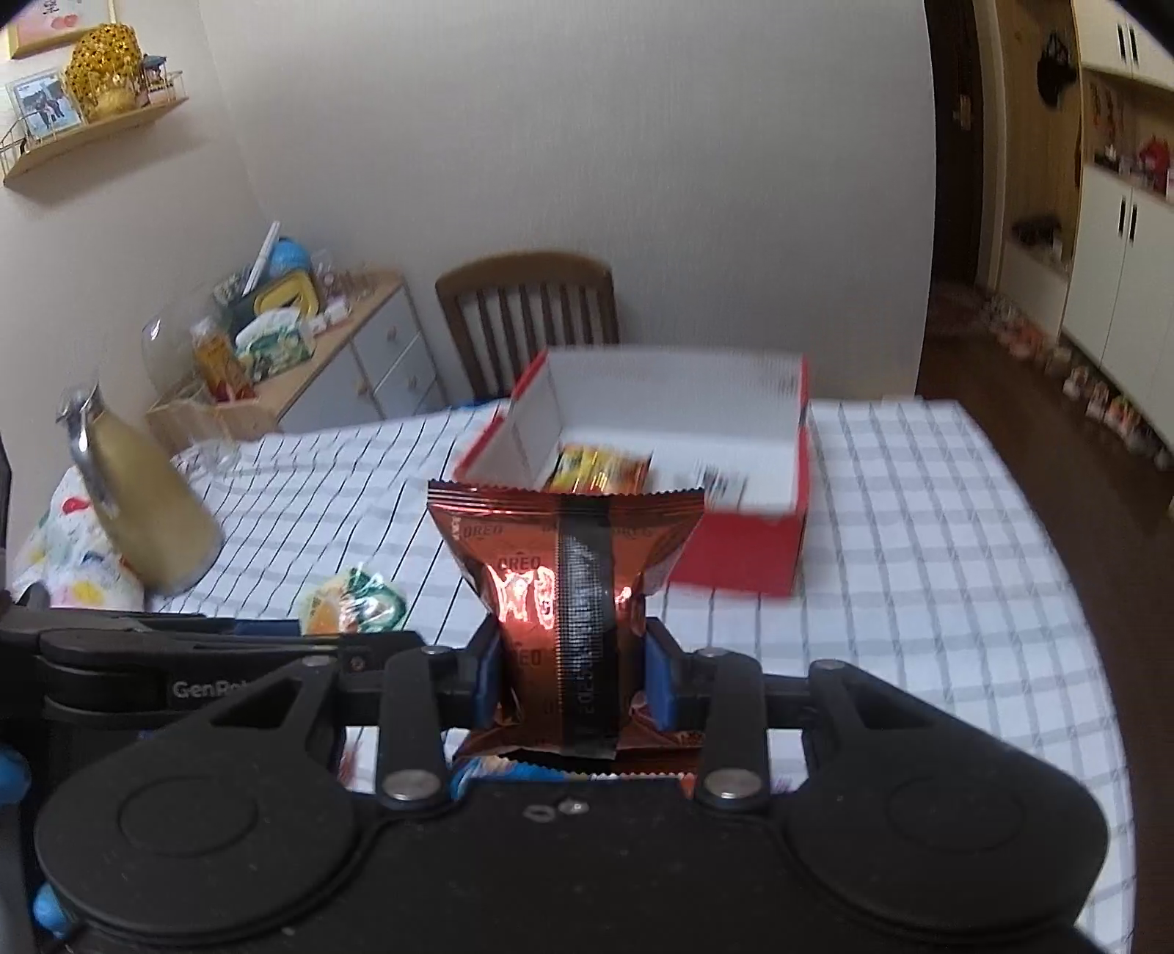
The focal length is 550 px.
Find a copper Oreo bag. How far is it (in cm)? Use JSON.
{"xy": [564, 568], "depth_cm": 12.6}
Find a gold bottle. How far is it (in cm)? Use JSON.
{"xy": [152, 518], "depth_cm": 52.0}
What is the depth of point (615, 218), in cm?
109.5
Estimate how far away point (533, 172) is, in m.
1.037
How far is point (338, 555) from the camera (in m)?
0.563
